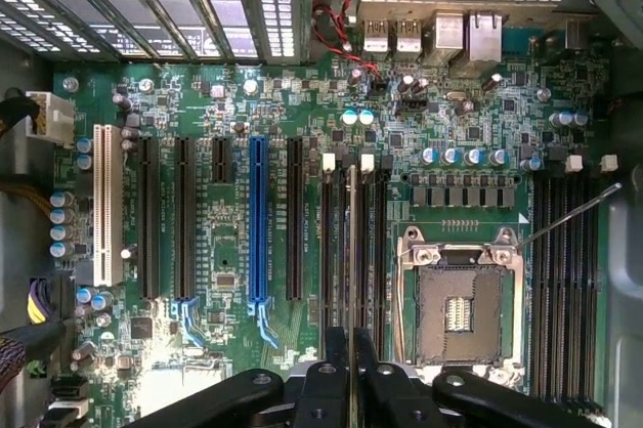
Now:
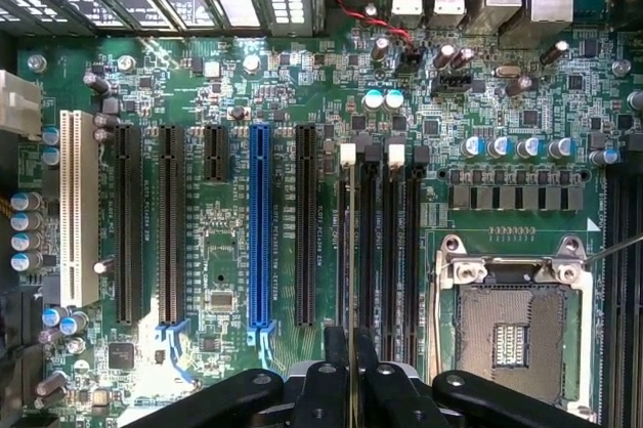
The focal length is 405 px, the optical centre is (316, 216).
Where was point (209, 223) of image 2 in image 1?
[215, 217]
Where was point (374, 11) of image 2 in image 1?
[349, 47]
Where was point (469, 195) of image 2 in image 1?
[425, 194]
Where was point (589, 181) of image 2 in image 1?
[520, 184]
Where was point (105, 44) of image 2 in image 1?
[128, 69]
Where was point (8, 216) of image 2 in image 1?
[45, 212]
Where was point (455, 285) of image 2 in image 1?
[415, 266]
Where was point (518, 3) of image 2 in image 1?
[460, 46]
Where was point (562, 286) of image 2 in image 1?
[499, 266]
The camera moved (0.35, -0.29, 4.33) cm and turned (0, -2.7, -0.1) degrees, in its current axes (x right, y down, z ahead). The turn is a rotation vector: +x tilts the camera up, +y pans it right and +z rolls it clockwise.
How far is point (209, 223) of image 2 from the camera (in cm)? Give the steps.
Same point in image 1: (215, 217)
Lens distortion: small
Without the rotation = (215, 217) rotated by (0, 2.7, 0.1) degrees = (235, 217)
Parallax in x = 235 − 209 = 26 px
Pixels from centre = 235 − 316 = -81 px
Depth = (focal length × move right − pixels from centre × move ahead) / parallax = (405 × 0.35 − (-81) × 4.33) / 26 = (141.75 − (-350.73)) / 26 = 492.48 / 26 = 18.9 cm
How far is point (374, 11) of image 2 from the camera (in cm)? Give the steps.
Same point in image 1: (349, 47)
Lens distortion: small
Without the rotation = (349, 47) rotated by (0, 2.7, 0.1) degrees = (369, 46)
Parallax in y = 46 − 11 = 35 px
Pixels from centre = 46 − 216 = -170 px
Depth = (focal length × move down − pixels from centre × move ahead) / parallax = (405 × (-0.29) − (-170) × 4.33) / 35 = (-117.45 − (-736.1)) / 35 = 618.65 / 35 = 17.7 cm
